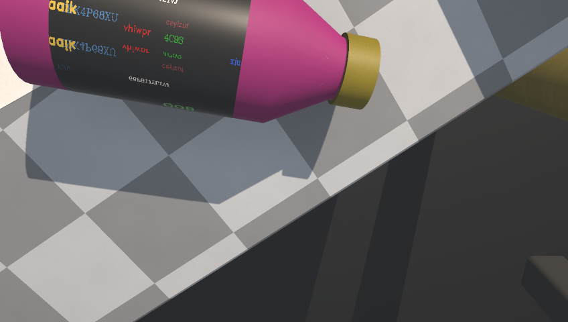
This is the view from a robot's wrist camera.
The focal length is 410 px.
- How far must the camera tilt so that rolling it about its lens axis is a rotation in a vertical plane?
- 69°.
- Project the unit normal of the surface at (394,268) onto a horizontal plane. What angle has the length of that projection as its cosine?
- 90°.
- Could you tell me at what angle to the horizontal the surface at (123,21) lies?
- 9°.
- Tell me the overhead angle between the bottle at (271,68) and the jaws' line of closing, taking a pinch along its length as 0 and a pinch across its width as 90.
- 12°.
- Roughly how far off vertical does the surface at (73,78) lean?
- 47°.
